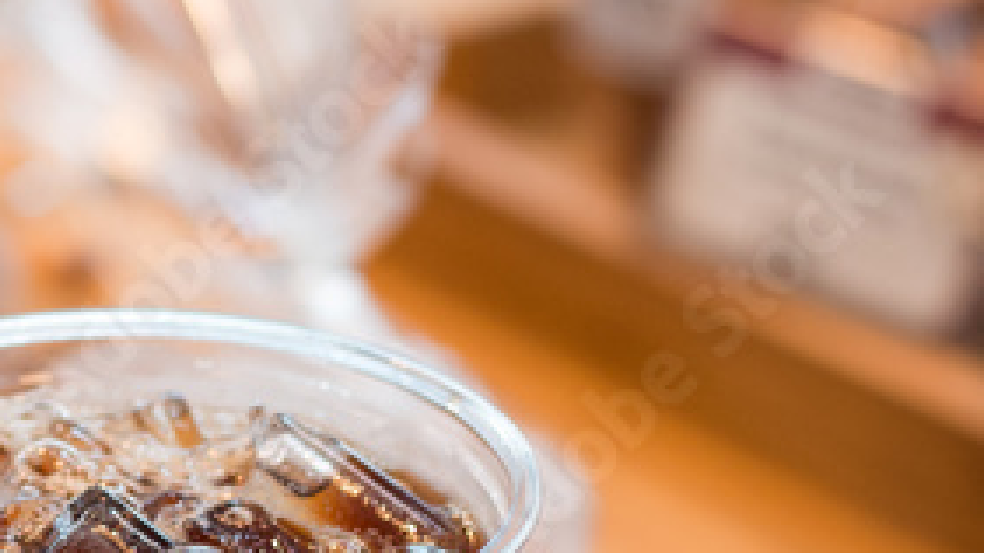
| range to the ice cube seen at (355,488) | 66.5 centimetres |
